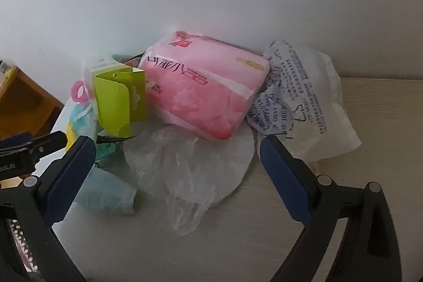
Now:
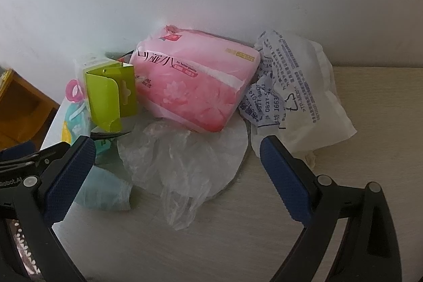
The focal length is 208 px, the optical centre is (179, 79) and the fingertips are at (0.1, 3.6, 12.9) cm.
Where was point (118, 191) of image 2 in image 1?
[122, 195]
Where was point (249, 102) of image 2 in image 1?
[257, 110]
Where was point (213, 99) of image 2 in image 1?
[223, 107]
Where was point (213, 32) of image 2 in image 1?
[224, 39]
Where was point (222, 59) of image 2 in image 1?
[232, 67]
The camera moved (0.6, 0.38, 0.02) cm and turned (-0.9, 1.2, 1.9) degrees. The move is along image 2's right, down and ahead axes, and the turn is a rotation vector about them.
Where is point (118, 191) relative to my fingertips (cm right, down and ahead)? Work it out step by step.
In image 1: (122, 195)
Lens distortion: too large to triangulate
Depth by eye ≈ 25.0 cm
Right of the camera ≈ -8.4 cm
Down from the camera ≈ 15.7 cm
Offset = (right, down, depth) - fingertips = (-8.4, 15.7, 25.0) - (0.1, 3.6, 12.9) = (-8.5, 12.1, 12.1) cm
Is that point where the fingertips would close? no
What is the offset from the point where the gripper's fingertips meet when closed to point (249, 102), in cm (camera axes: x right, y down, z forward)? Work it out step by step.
In image 1: (257, 110)
Lens distortion: small
With the camera's turn undone = (257, 110) rotated by (0.9, -1.2, -1.9) degrees = (253, 104)
Shift in x = 253 - 249 = 4 px, too small to triangulate
Depth by eye ≈ 19.3 cm
Right of the camera ≈ 6.9 cm
Down from the camera ≈ 2.2 cm
Offset = (right, down, depth) - fingertips = (6.9, 2.2, 19.3) - (0.1, 3.6, 12.9) = (6.8, -1.4, 6.4) cm
Is that point where the fingertips would close? no
